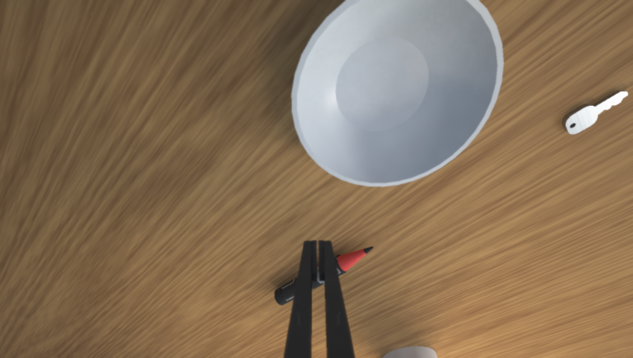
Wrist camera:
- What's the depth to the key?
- 18.3 centimetres.
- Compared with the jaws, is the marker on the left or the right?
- Right.
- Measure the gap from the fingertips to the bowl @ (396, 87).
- 11.1 centimetres.
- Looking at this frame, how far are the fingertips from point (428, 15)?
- 13.1 centimetres.
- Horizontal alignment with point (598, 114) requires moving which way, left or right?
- Right.
